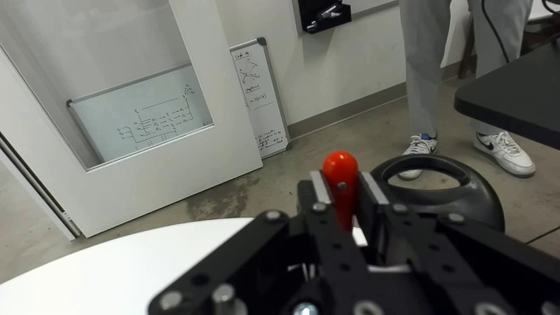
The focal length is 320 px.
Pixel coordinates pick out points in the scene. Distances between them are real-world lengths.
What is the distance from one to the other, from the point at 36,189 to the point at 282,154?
3.744ft

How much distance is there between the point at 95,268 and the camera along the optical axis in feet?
1.215

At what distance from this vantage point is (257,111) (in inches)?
65.05

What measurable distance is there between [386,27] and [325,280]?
1881 mm

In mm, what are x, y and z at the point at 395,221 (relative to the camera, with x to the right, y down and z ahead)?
(43, 24, 120)

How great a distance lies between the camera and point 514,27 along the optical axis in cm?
115.0

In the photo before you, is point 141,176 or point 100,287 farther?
point 141,176

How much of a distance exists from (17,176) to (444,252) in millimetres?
1694

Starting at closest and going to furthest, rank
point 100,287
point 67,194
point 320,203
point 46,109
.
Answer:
point 320,203 < point 100,287 < point 46,109 < point 67,194

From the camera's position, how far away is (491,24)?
112.2cm

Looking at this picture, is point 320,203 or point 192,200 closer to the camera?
point 320,203

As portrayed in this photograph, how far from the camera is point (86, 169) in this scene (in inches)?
55.89

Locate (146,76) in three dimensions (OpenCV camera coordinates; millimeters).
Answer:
(-609, -374, 1472)

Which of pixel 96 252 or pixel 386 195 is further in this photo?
pixel 96 252

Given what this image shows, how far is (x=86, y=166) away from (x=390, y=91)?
5.465 feet

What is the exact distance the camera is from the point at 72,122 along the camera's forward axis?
1.450 metres

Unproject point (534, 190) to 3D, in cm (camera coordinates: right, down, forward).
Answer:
(97.2, 12.2, 122.3)

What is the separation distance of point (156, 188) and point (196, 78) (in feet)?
1.837

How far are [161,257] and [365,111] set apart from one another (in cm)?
175.7

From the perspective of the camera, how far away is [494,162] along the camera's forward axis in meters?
1.382

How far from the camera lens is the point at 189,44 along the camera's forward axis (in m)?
1.301

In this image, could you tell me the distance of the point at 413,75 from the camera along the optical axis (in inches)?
55.23

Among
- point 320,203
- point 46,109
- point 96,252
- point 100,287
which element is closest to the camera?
point 320,203
